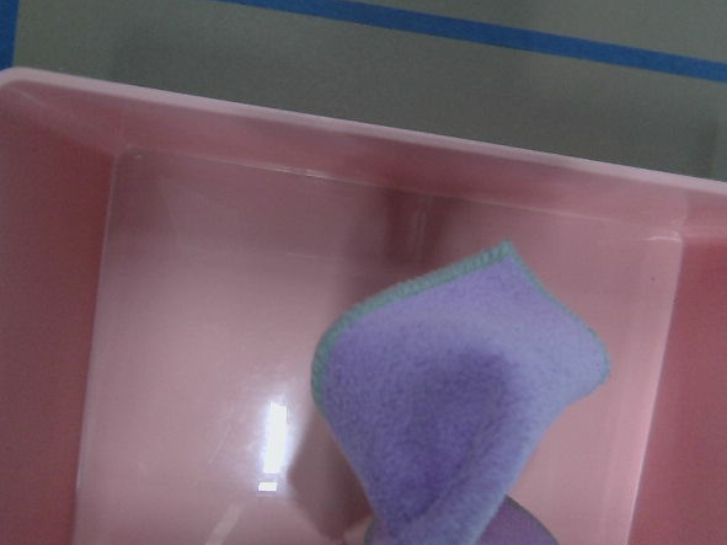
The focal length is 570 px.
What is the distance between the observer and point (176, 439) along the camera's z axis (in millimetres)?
296

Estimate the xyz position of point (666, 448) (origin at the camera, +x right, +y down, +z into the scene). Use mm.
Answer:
(163, 95, 307)

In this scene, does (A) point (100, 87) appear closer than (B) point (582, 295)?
Yes

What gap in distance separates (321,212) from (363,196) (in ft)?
0.076

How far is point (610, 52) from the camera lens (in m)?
0.303

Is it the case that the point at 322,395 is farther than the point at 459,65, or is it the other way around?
the point at 459,65

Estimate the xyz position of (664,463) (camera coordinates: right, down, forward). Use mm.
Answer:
(161, 102, 306)

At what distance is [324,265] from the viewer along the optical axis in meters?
0.296

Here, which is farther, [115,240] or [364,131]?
[115,240]

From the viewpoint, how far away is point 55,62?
279mm

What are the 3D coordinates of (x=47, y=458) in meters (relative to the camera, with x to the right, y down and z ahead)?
(-0.144, 0.085, 0.257)

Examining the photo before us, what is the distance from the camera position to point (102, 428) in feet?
0.953

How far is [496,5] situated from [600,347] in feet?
0.607

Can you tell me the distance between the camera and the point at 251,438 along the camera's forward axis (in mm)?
300

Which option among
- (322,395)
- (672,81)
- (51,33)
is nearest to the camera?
(322,395)

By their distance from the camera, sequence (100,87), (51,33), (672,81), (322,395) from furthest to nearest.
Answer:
(672,81)
(51,33)
(322,395)
(100,87)

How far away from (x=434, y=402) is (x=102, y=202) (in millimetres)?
188

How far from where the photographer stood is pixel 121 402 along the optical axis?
0.954 feet

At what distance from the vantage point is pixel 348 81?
0.960ft

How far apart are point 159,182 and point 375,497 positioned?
186mm

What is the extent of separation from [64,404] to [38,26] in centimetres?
18.4

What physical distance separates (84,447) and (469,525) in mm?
217

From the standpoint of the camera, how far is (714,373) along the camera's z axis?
0.284 metres
